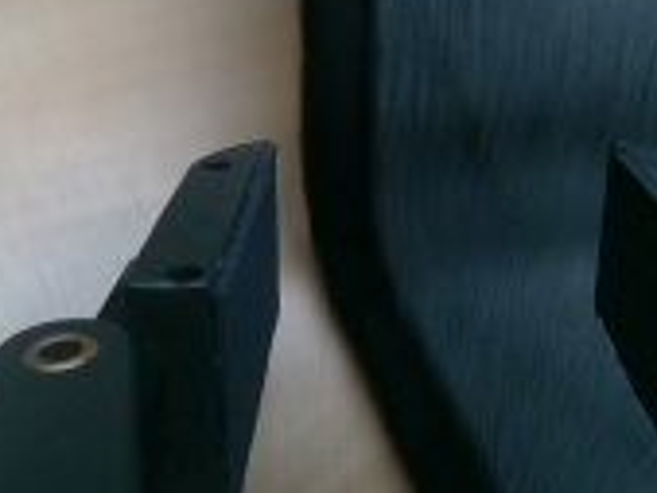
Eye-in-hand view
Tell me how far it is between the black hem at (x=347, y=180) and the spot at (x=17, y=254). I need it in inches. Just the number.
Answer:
2.2
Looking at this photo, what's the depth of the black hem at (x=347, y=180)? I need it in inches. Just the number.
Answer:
6.0
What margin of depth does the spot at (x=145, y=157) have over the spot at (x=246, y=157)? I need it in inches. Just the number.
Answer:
1.8
